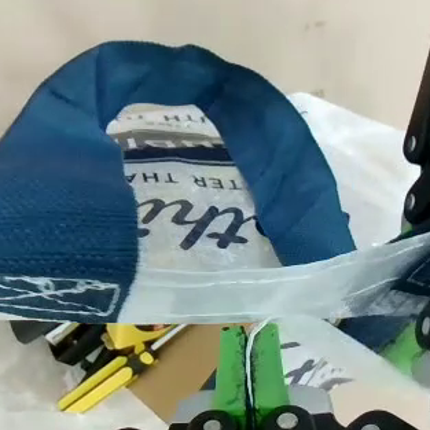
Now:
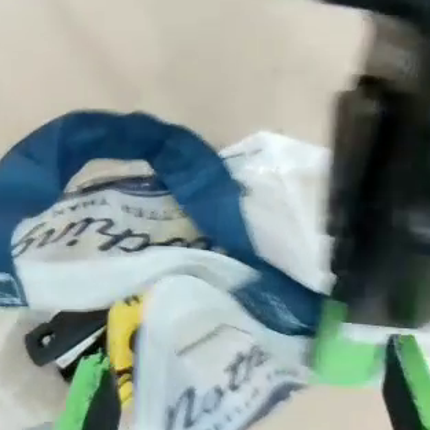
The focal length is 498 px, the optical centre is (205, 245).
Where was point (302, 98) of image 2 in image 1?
[362, 63]
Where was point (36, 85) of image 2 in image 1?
[64, 6]
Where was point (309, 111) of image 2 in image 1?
[368, 80]
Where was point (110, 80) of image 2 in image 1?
[153, 10]
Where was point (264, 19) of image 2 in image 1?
out of view
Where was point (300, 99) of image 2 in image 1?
[359, 65]
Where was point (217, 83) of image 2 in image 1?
[273, 32]
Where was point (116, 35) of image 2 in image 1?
out of view
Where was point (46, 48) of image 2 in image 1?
out of view
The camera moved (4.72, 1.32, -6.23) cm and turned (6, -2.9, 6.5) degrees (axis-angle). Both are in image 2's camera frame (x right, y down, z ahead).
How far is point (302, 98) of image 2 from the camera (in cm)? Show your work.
Same point in image 1: (362, 63)
Lens distortion: too large to triangulate
Depth: about 48.7 cm
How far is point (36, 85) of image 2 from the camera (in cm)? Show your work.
Same point in image 1: (64, 6)
Lens distortion: too large to triangulate
Depth: about 41.6 cm
